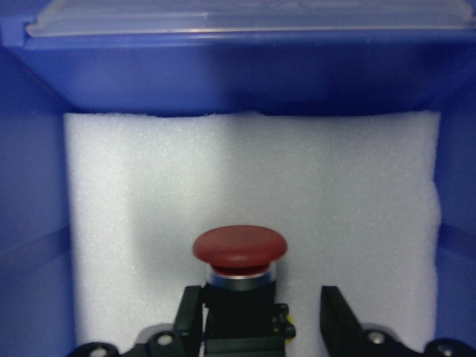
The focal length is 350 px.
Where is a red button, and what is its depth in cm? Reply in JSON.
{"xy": [235, 249], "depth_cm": 15.0}
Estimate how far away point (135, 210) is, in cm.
19.0
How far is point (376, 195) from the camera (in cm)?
18.9
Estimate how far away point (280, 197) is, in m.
0.19
